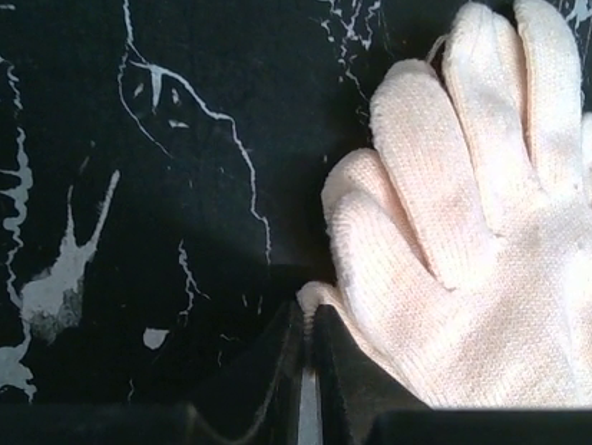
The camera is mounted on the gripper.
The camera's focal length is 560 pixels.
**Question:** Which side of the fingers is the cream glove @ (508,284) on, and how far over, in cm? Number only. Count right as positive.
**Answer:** 6.3

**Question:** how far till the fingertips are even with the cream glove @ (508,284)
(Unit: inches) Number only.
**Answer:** 1.0

